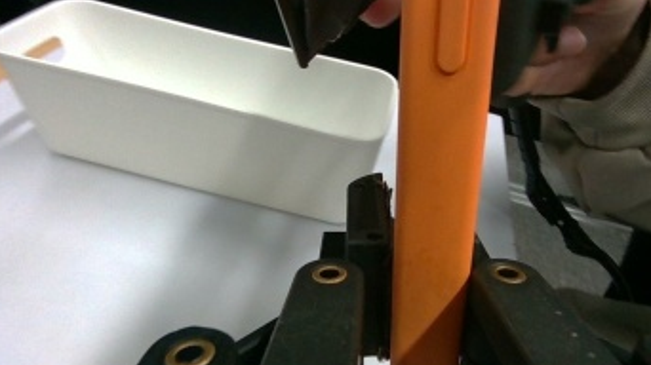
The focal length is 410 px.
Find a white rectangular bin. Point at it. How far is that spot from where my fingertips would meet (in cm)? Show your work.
Where the fingertips would meet: pixel (393, 220), depth ≈ 11.2 cm
White rectangular bin: pixel (179, 103), depth ≈ 26.8 cm
Forward = object depth - fingertip depth = 26.8 - 11.2 = 15.6 cm
Right of the fingertips ≈ -12.4 cm
Down from the fingertips ≈ -6.7 cm
Straight-line distance = √(forward² + right² + down²) = √(15.6² + (-12.4)² + (-6.7)²) = 21.0 cm
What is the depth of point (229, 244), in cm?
30.4
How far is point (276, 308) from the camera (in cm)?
27.4
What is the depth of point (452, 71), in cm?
6.3
